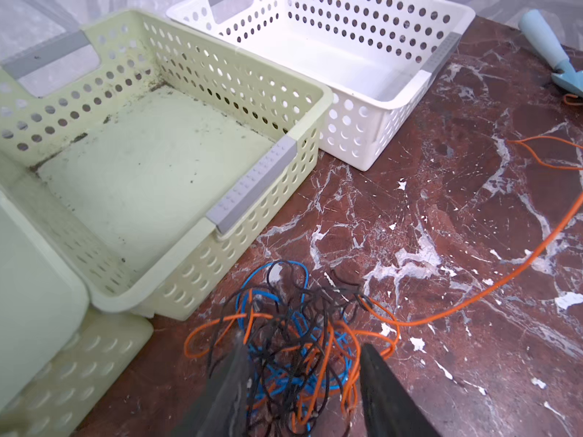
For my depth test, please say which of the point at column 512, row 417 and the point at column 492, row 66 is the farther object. The point at column 492, row 66
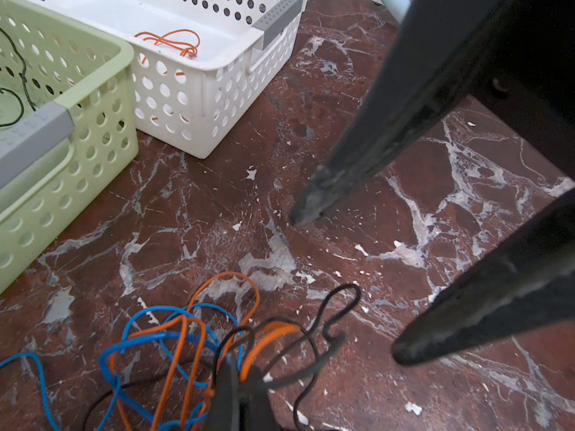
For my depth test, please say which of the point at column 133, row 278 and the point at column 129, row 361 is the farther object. The point at column 133, row 278
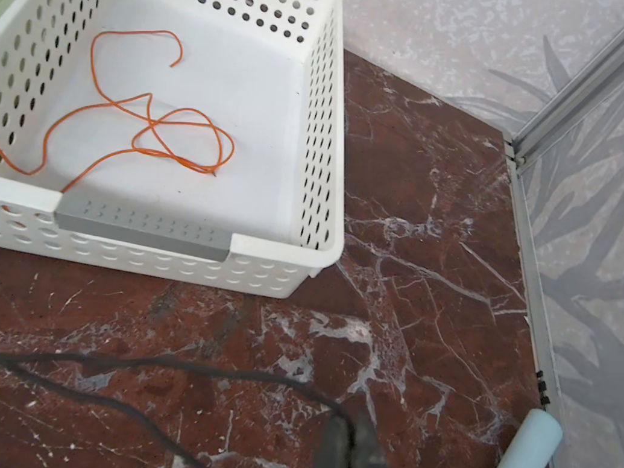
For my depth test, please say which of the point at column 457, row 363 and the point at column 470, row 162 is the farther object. The point at column 470, row 162
